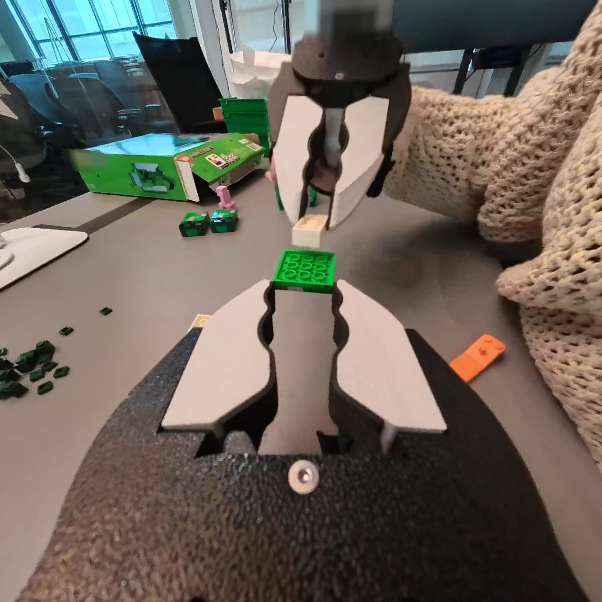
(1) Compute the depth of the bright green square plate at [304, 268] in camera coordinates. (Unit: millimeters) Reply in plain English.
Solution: Estimated at 140 mm.
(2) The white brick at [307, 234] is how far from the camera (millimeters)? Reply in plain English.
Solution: Roughly 144 mm from the viewpoint.
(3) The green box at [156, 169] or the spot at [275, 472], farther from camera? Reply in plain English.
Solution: The green box at [156, 169], by depth.
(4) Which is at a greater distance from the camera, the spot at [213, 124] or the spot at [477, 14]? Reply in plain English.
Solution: The spot at [477, 14] is the farther one.
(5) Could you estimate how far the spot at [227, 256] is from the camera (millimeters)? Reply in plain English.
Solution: Roughly 325 mm.
